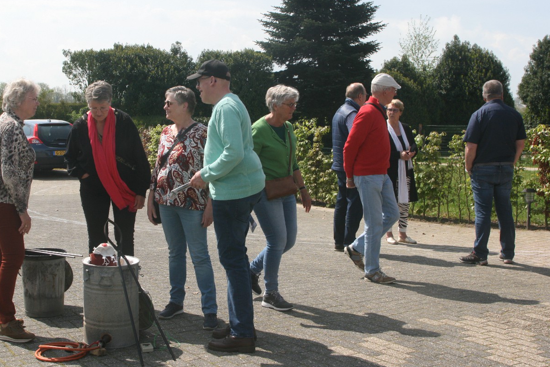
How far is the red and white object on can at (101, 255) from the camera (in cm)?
446.1
